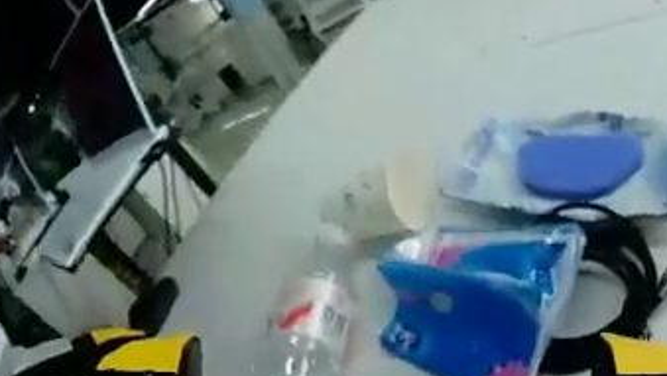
> how far is it the paper cup at (x=392, y=197) to the blue tissue pack at (x=485, y=294)
Report lengths in centimetres.
Close to 12.0 centimeters.
> What width must the gripper clear to close on the paper cup (centimetres)?
5.8 centimeters wide.
> What's the camera's distance to the bottle (centimetres)?
Depth: 26.9 centimeters.
> Figure out the length of the paper cup. Report lengths in centimetres.
around 10.2 centimeters
